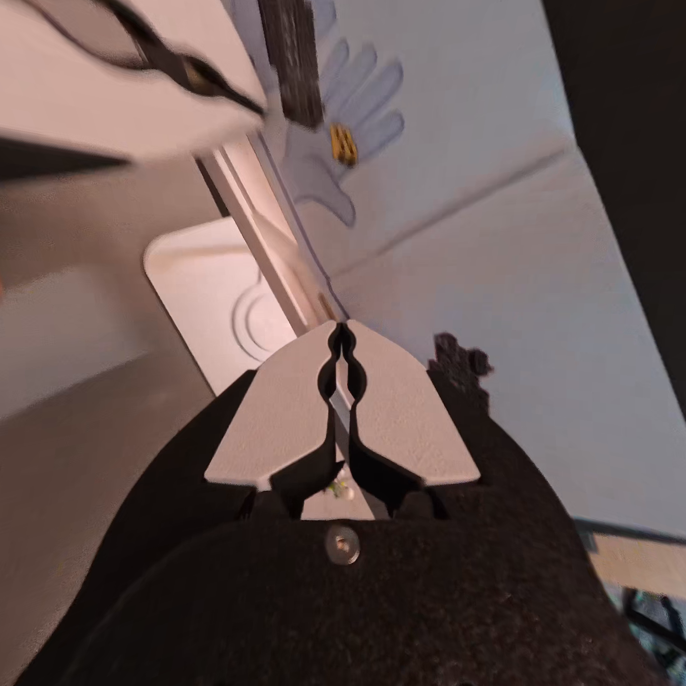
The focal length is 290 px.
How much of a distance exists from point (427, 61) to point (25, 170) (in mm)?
113

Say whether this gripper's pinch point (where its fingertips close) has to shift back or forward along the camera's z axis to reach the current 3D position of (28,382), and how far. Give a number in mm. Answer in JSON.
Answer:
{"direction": "forward", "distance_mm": 73}

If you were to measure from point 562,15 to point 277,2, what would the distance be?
88 millimetres

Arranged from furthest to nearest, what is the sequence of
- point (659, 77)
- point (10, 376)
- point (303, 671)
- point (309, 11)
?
point (10, 376) > point (309, 11) > point (659, 77) > point (303, 671)

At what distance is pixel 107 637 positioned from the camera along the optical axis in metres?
0.04

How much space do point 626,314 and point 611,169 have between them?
39 millimetres

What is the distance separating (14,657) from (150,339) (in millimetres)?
244

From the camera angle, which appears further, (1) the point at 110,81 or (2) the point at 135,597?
(1) the point at 110,81

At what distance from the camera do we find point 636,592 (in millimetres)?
2206

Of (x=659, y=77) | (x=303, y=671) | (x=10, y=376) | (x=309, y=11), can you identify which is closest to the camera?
(x=303, y=671)

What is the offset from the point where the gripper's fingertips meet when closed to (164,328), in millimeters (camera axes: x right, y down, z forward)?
(-161, -5, 115)

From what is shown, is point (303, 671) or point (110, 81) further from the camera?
point (110, 81)

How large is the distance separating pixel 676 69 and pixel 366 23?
0.08m

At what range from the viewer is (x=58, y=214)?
22.9 centimetres

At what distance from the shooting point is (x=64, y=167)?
0.08 metres

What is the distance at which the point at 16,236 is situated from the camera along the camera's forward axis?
0.22 metres

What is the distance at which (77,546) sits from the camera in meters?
0.23

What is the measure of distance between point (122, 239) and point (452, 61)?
279mm

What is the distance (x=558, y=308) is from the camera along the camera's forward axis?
9.0cm

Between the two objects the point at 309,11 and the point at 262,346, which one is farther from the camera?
the point at 262,346

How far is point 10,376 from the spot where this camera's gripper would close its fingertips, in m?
0.26

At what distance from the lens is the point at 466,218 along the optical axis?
0.09 m

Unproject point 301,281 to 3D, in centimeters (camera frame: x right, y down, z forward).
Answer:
(-2.0, -2.9, 13.6)

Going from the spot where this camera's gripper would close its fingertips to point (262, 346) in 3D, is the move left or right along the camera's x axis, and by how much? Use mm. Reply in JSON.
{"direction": "left", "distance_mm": 81}

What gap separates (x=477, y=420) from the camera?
78 millimetres

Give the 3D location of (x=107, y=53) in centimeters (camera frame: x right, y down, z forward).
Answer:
(-20.4, -25.1, 24.9)

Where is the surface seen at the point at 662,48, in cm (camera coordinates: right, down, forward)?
(6.7, -6.2, 6.1)
